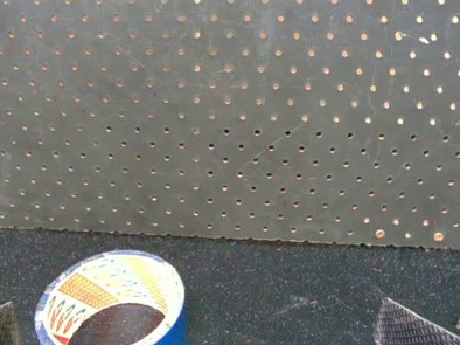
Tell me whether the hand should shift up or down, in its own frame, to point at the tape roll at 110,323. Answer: Move down.
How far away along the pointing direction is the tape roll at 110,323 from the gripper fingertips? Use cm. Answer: About 12.5 centimetres, forward only.
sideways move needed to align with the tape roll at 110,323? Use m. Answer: About 0.067 metres left.
